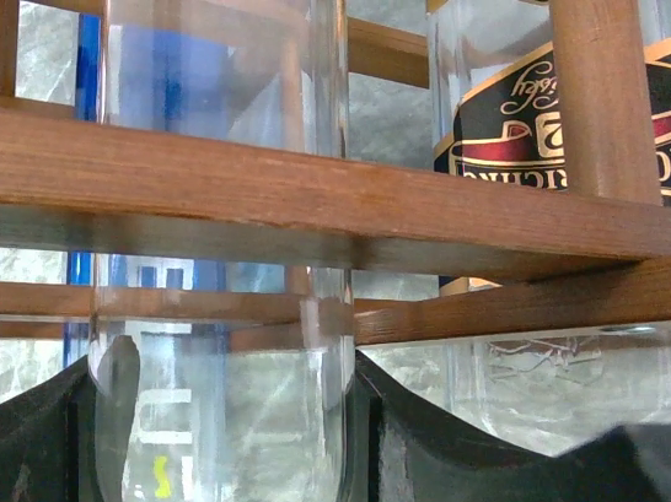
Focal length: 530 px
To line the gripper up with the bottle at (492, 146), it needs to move 0.064 meters to the right.
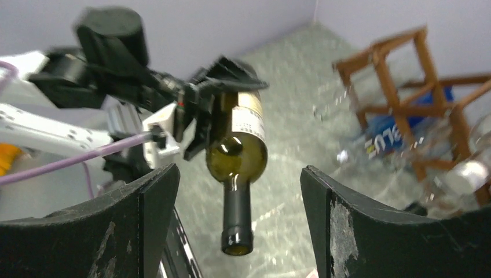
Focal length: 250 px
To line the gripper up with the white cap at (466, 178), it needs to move 0.265 meters to the right.
